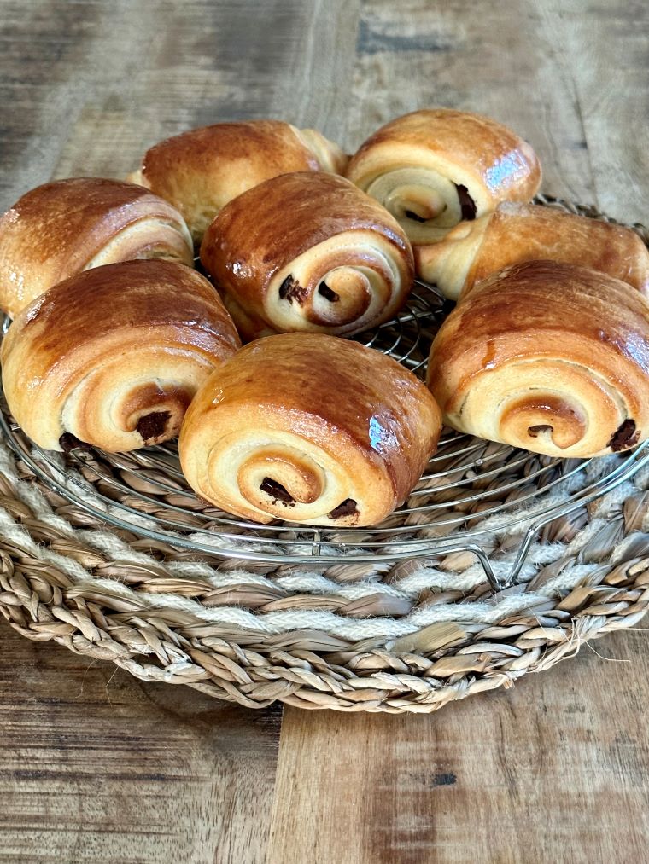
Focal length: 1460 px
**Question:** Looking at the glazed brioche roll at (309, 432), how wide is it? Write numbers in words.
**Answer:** Nine centimetres

